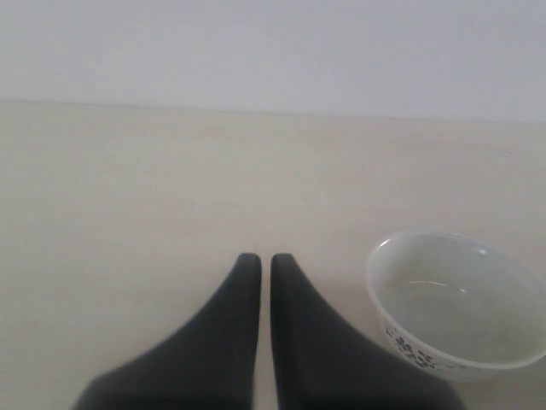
the point at (234, 237) depth estimate:
40.9 centimetres
larger camera distance the point at (119, 304) or the point at (461, 388):
The point at (119, 304)
measured depth of the point at (475, 257):
32.5 centimetres
closer to camera (the point at (182, 261) vs the point at (305, 323)):
The point at (305, 323)
distance from camera to the point at (248, 143):
58.2 centimetres
